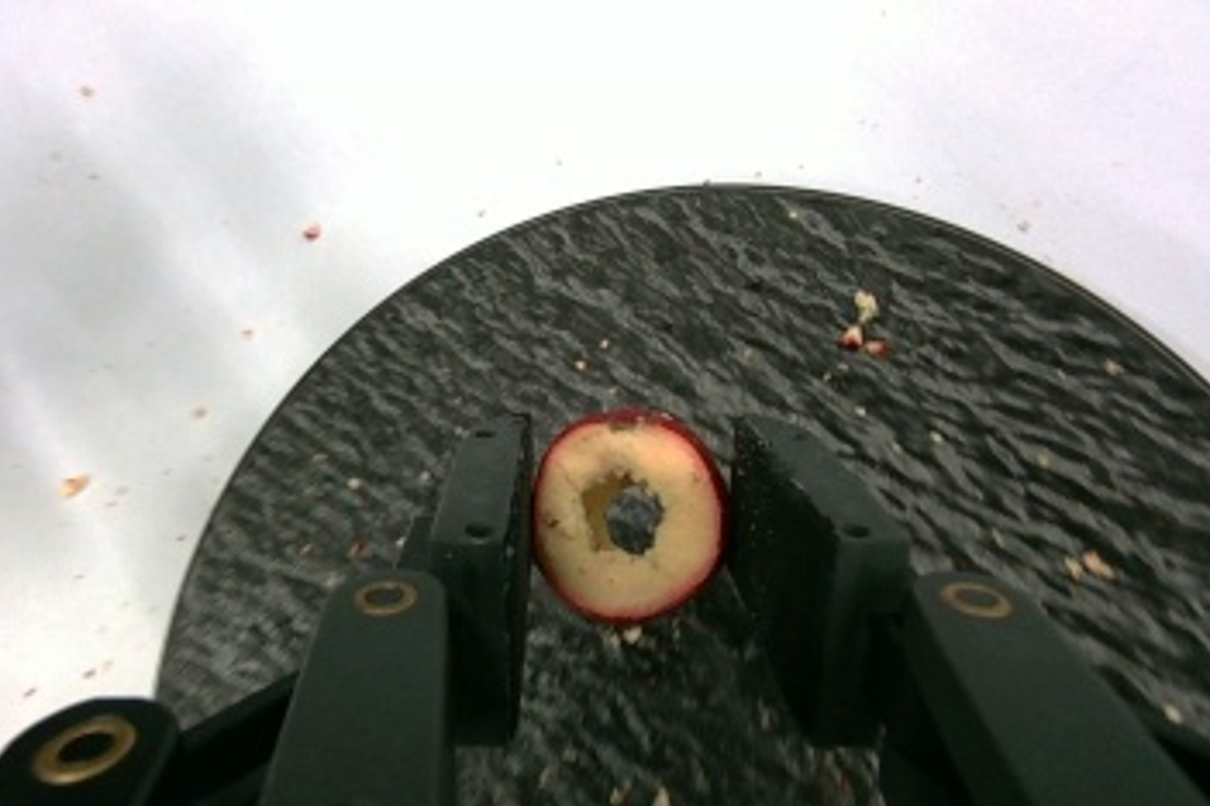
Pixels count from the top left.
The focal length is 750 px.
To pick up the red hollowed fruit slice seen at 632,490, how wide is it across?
2.1 cm
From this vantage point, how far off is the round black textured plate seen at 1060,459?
13.1 cm
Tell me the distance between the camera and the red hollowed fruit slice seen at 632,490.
8.4 cm
